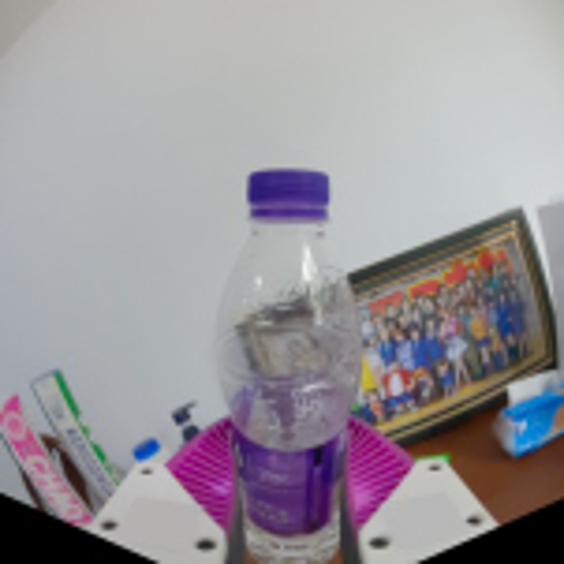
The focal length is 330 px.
Between the brown desk located at (487, 479) and point (345, 125), the one lying at greater depth is point (345, 125).
Out of point (528, 382) and point (31, 375), closest to the camera is point (528, 382).
The additional distance from the camera to point (420, 349), beyond the pink packet located at (39, 465), is 21.0cm.
Looking through the camera, point (203, 289) is about 65.3cm away.
The distance between the lens and point (192, 371) is 67.5cm.
Seen from the camera, point (65, 341) lies at a depth of 71.0cm.
